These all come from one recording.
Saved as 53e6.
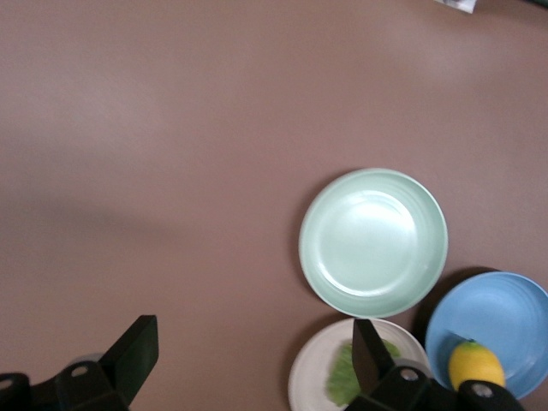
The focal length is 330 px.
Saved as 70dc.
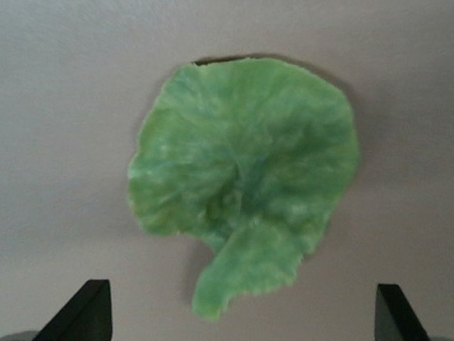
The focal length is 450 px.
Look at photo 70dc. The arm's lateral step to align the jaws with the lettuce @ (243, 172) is 0.4 cm to the left.
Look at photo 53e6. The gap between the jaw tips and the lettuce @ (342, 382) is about 36.5 cm.
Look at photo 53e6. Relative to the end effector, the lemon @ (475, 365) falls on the right.
